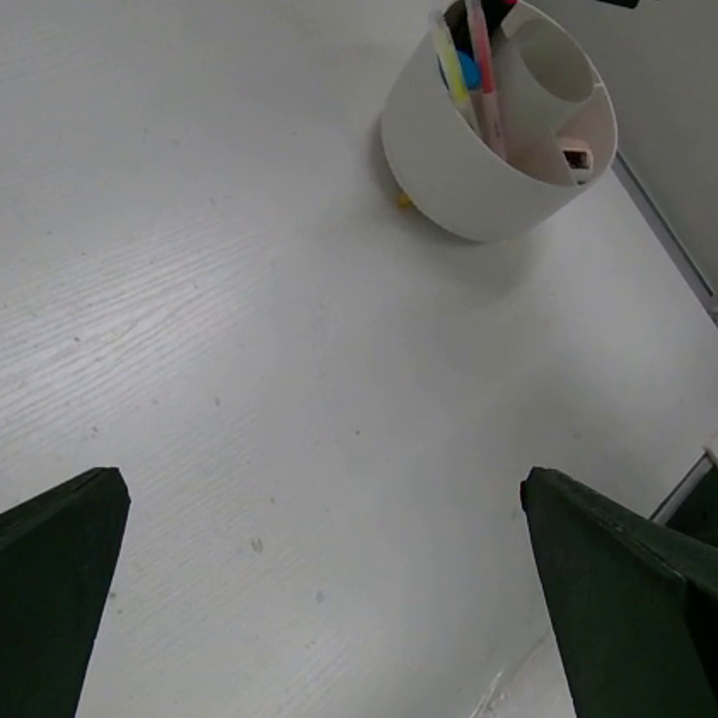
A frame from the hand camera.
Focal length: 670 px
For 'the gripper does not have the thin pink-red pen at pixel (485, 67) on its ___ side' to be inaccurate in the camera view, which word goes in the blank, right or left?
right
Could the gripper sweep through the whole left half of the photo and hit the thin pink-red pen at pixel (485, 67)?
no
